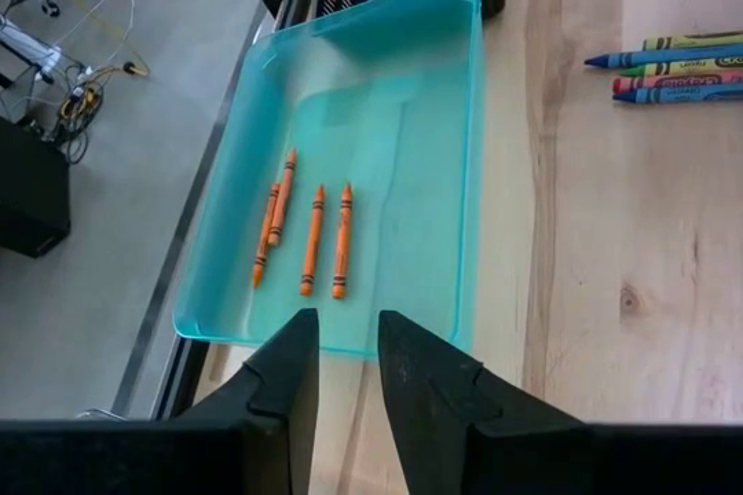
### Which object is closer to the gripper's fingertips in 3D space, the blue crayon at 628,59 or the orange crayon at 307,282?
the orange crayon

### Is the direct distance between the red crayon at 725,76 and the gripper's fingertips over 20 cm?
yes

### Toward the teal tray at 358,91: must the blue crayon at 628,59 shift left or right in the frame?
left

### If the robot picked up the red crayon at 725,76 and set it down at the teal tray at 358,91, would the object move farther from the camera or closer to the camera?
farther

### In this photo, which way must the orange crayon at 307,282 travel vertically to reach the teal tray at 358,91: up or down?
up

